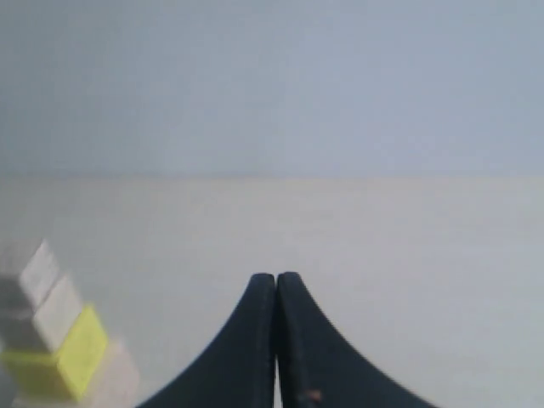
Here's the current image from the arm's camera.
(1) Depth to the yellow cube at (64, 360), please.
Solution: It's 37.9 centimetres away.
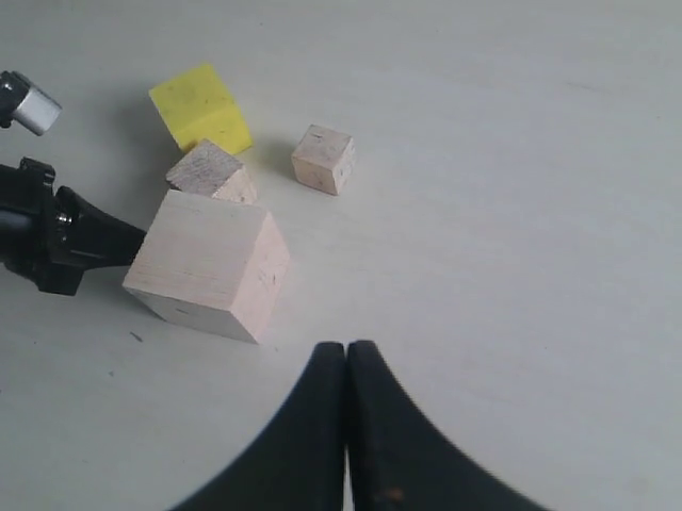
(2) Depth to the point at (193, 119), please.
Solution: It's 44.8 centimetres away.
